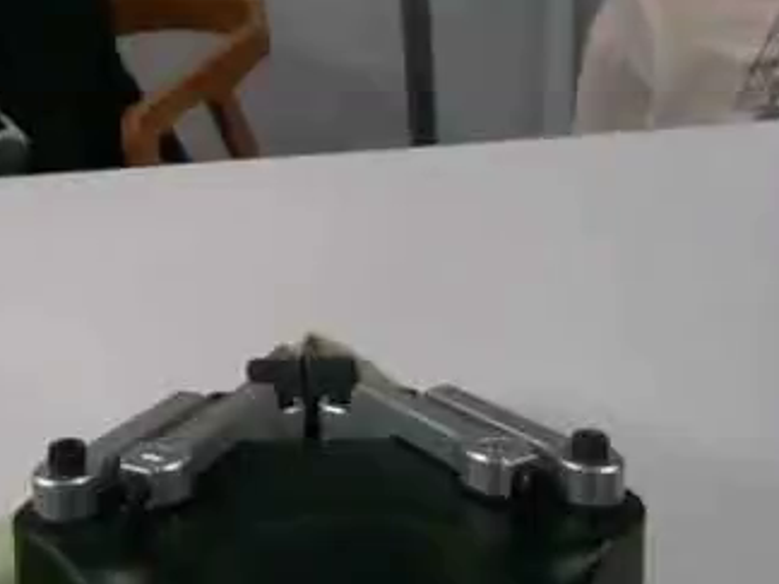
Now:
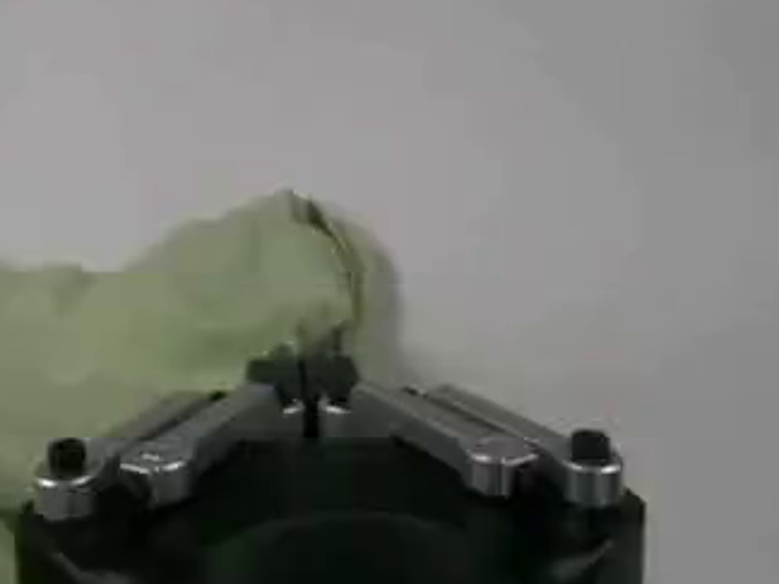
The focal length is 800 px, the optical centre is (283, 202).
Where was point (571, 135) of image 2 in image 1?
[777, 430]
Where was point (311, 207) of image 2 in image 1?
hidden
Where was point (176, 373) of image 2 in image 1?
out of view
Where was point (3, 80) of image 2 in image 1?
[159, 322]
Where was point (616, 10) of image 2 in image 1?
out of view
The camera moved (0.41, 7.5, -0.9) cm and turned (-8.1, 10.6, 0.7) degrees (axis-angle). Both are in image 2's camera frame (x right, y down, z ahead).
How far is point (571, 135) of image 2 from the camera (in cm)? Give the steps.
In image 1: (777, 430)
Lens distortion: small
Corrected for the turn = (777, 430) rotated by (8.1, -10.6, -0.7) degrees = (583, 293)
Disparity in y = 293 - 135 = 158 px
Pixels from centre = 293 - 202 = 91 px
Depth = (focal length * move down - pixels from centre * move ahead) / disparity = (800 * 7.5 - 91 * (-0.9)) / 158 = (6000 - (-81.9)) / 158 = 6081.9 / 158 = 38.5 cm
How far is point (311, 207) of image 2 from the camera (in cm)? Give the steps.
In image 1: hidden, so can't triangulate
Estimated depth: about 32.1 cm
